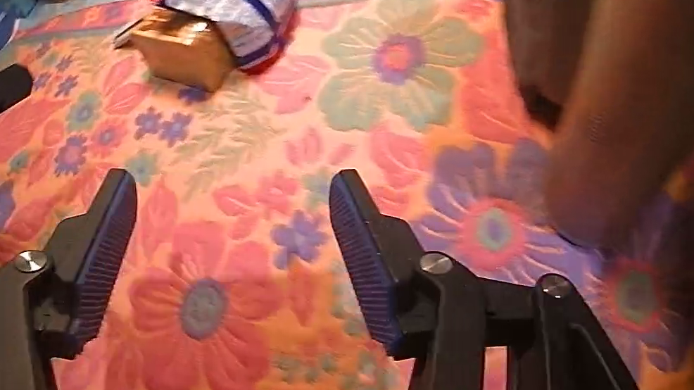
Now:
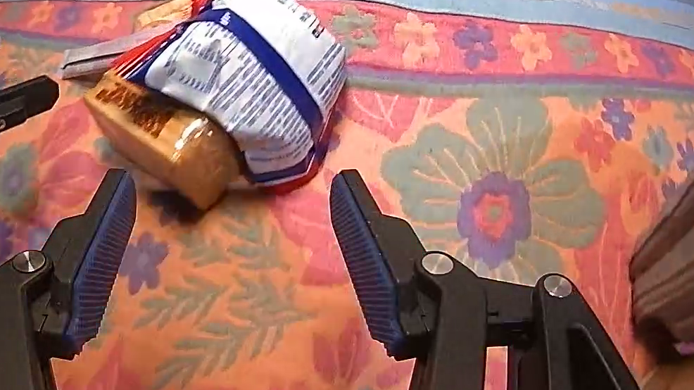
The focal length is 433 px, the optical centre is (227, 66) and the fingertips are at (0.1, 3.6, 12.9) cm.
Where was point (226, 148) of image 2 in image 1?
[218, 41]
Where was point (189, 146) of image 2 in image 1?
[196, 40]
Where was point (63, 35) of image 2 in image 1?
[111, 24]
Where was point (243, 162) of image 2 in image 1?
[231, 51]
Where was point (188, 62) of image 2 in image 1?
out of view
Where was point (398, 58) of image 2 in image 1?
out of view
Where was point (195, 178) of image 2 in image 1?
[201, 60]
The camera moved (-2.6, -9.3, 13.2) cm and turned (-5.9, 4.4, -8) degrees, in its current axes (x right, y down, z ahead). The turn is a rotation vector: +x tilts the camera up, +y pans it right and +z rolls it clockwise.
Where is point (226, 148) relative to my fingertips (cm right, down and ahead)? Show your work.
Match in image 1: (218, 41)
Lens distortion: small
Corrected for the turn = (218, 41) rotated by (5.9, -4.4, 8) degrees = (191, -8)
Disparity in y = -8 - 148 = -156 px
Pixels from centre = -8 - 66 = -74 px
Depth = (focal length × move down - pixels from centre × move ahead) / disparity = (433 × (-9.3) - (-74) × 13.2) / (-156) = (-4026.9 - (-976.8)) / (-156) = -3050.1 / (-156) = 19.6 cm
Right of the camera = (x - centre x) × depth / focal length = (226 - 227) × 19.6 / 433 = 0.0 cm
Down from the camera = (y - centre y) × depth / focal length = (148 - 66) × 19.6 / 433 = 3.7 cm
Offset = (right, down, depth) - fingertips = (0.0, 3.7, 19.6) - (0.1, 3.6, 12.9) = (-0.1, 0.1, 6.7) cm
Between the fingers? no
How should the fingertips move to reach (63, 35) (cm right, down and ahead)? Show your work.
Match in image 1: (111, 24)
Lens distortion: small
Corrected for the turn = (111, 24) rotated by (5.9, -4.4, 8) degrees = (83, -42)
Disparity in y = -42 - 35 = -77 px
Pixels from centre = -42 - 66 = -108 px
Depth = (focal length × move down - pixels from centre × move ahead) / disparity = (433 × (-9.3) - (-108) × 13.2) / (-77) = (-4026.9 - (-1425.6)) / (-77) = -2601.3 / (-77) = 33.8 cm
Right of the camera ≈ -13.5 cm
Down from the camera ≈ -2.5 cm
Offset = (right, down, depth) - fingertips = (-13.5, -2.5, 33.8) - (0.1, 3.6, 12.9) = (-13.6, -6.1, 20.9) cm
Between the fingers? no
